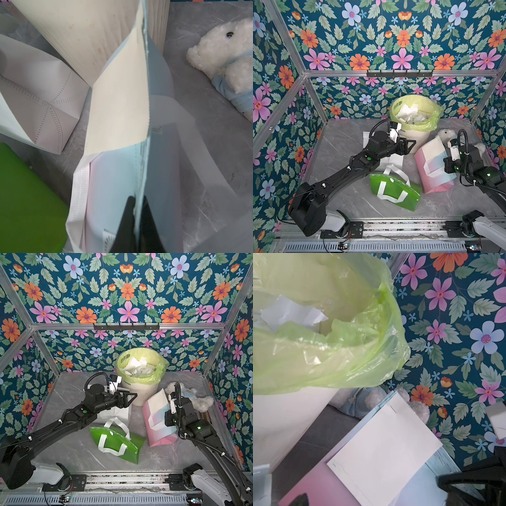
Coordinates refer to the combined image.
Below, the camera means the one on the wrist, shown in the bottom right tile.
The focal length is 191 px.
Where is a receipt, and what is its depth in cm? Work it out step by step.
Location: (383, 457)
Endpoints: (350, 492), (419, 419)
Size in pixels = √((419 - 350)² + (492 - 419)²) = 100 px
Real size ≈ 11.7 cm
Depth = focal length · real size / size in pixels = 191 · 11.7 / 100 = 22.3 cm
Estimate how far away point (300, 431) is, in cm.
24.2
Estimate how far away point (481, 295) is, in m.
0.55
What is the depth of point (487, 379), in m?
0.59
